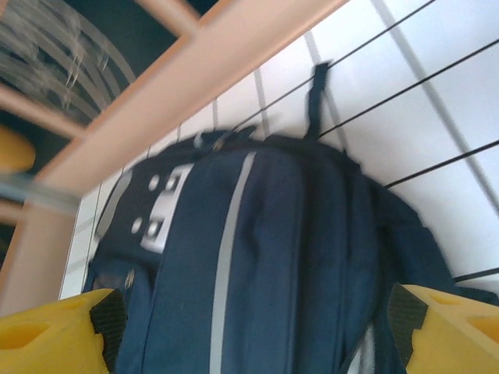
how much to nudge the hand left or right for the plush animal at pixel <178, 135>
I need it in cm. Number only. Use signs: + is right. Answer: No plush animal visible.
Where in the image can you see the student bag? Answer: <296, 249>
